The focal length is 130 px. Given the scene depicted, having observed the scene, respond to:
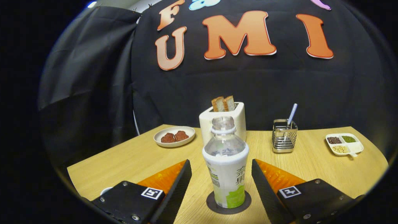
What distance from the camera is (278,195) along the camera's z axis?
5.9cm

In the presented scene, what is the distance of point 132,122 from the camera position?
108.1cm

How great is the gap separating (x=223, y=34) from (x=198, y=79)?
307 mm

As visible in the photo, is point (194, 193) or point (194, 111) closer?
point (194, 193)

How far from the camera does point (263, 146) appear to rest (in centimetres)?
37.2

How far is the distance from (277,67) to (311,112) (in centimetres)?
28.0

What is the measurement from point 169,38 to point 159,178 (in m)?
0.902

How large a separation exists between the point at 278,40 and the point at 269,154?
0.532 m

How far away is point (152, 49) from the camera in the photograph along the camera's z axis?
82.8 centimetres

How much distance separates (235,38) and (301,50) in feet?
1.030

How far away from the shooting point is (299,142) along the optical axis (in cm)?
32.8

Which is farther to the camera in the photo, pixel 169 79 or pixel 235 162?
pixel 169 79

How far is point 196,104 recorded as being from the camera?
2.352 feet

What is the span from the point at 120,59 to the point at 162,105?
71.1 cm

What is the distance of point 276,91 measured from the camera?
0.469m

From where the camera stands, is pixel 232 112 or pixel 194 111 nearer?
pixel 232 112

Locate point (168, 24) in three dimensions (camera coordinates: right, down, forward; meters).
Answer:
(-0.269, -0.726, 0.706)

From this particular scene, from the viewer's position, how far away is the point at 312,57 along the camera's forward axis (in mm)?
328

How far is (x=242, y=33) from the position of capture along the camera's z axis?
0.461 metres

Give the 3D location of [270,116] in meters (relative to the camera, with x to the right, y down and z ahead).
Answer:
(0.323, 0.024, 0.509)

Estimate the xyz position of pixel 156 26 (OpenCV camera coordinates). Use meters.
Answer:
(-0.392, -0.786, 0.774)

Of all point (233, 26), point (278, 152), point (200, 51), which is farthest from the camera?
point (200, 51)

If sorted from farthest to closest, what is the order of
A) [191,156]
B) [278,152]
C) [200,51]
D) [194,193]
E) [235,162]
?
1. [200,51]
2. [191,156]
3. [278,152]
4. [194,193]
5. [235,162]
